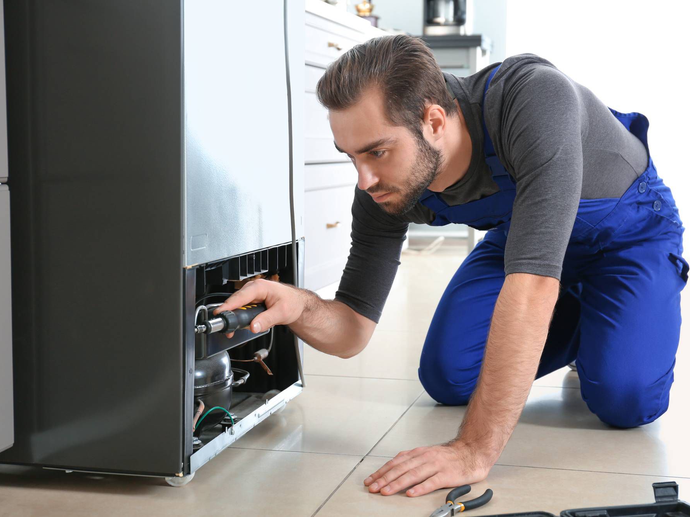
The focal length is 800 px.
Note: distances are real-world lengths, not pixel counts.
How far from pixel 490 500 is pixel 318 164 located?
1.53 m

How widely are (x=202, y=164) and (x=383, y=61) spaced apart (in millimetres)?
334

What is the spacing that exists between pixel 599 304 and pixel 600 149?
30 cm

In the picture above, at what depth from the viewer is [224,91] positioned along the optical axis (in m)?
1.15

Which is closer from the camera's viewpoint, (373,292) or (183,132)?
(183,132)

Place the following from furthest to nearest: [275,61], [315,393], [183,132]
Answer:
[315,393], [275,61], [183,132]

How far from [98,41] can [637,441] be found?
3.48ft

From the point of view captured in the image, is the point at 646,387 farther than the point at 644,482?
Yes

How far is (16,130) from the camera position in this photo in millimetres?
1110

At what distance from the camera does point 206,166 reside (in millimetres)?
1106

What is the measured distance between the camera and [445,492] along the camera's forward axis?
112 centimetres

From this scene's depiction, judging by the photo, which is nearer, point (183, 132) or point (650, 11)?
point (183, 132)

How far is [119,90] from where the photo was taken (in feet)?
3.49

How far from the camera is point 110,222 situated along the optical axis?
42.7 inches

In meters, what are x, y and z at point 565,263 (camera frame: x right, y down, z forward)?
(0.43, 0.01, 1.57)

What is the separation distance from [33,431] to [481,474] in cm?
64

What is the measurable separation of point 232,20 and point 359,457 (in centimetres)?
70

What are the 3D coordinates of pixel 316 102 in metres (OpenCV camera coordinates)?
(-0.08, -0.46, 2.40)

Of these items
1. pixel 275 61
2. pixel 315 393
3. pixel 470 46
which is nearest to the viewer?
pixel 275 61

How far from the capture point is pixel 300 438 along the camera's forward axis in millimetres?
1385

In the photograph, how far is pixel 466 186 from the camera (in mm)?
1351

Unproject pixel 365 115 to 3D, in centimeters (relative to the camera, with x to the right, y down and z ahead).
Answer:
(3, -21, 118)

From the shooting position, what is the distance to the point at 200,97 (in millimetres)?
1083
